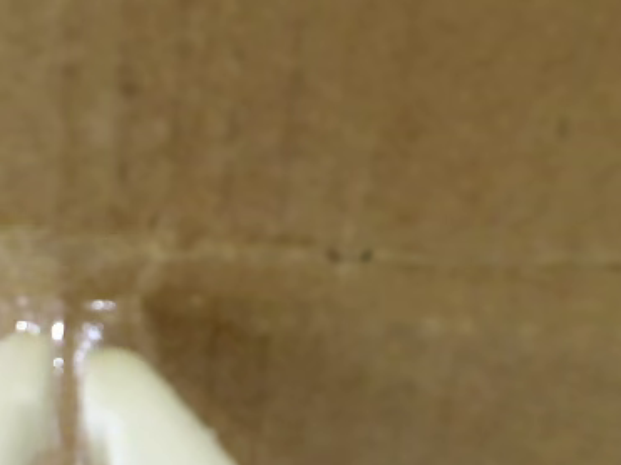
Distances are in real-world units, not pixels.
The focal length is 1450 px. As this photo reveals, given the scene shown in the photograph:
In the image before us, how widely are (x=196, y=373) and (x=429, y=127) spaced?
0.084 feet

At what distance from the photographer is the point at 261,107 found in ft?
0.323

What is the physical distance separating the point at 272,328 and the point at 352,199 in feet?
0.039

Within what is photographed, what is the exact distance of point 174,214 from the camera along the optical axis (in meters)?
0.102

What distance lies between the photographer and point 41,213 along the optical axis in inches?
3.96

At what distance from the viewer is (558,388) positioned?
0.112m

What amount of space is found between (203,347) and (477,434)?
23mm

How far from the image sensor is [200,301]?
0.345 ft

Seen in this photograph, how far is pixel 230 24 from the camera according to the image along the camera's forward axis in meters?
0.096

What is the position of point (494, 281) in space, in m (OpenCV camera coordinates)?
(0.014, 0.004, 0.107)

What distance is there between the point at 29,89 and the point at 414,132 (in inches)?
1.06

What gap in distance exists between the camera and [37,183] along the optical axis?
0.099m

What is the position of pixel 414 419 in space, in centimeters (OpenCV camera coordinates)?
(0.8, 1.4, 11.2)

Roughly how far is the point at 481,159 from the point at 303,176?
13 mm

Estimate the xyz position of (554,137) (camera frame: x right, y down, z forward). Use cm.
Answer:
(1.7, -0.7, 10.2)

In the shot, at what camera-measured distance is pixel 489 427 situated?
113 mm

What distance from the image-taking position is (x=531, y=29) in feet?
0.322
